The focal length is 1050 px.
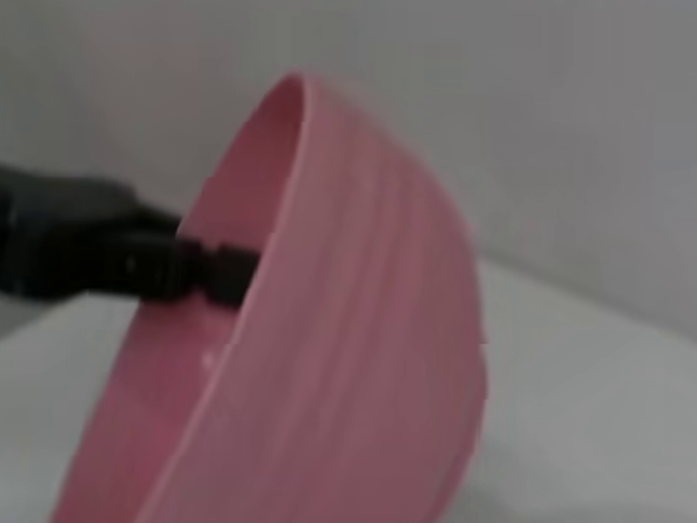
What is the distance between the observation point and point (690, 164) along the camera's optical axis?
47.4cm

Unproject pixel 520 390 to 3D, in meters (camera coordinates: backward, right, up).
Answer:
(-0.518, 0.083, -0.062)

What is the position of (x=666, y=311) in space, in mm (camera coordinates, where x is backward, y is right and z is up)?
(-532, 158, -25)

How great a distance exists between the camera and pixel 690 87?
1.484 feet

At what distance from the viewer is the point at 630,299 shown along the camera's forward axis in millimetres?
545

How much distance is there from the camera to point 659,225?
1.655ft

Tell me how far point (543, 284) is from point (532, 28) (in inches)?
6.14

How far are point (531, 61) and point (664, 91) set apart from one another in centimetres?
7.0

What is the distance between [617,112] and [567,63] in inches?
1.28

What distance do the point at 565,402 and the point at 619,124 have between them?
0.434 feet

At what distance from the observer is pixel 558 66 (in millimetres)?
494

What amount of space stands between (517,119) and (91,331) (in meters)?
0.31

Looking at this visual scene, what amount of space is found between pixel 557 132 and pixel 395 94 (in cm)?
13.0

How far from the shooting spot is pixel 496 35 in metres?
0.52

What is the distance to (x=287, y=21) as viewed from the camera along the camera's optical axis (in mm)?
670

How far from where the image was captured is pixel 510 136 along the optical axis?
551mm

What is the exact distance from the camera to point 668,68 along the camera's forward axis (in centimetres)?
45.5

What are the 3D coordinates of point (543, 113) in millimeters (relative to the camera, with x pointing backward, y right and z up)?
(-521, 96, 73)
